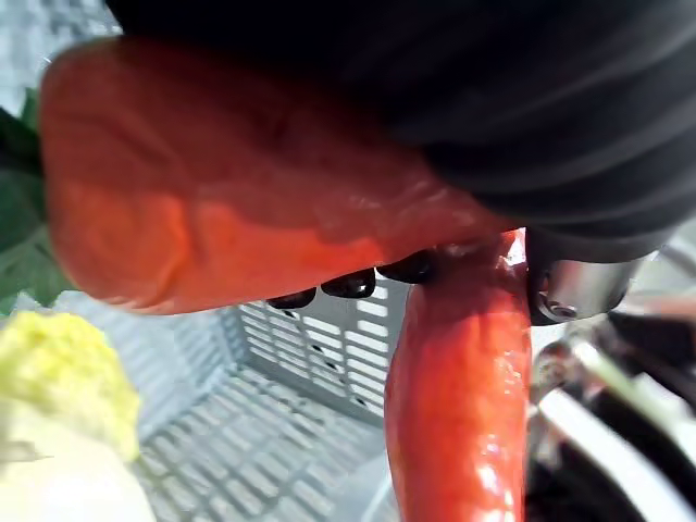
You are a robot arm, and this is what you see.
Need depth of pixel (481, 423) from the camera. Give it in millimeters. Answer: Approx. 89 mm.
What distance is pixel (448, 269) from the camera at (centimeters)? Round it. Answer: Approx. 10 cm.
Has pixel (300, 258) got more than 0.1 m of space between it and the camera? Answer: No.
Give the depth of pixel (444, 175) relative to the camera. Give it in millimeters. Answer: Approx. 61 mm.
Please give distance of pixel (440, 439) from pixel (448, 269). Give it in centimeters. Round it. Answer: Approx. 5 cm.
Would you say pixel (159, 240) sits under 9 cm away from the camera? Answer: Yes.
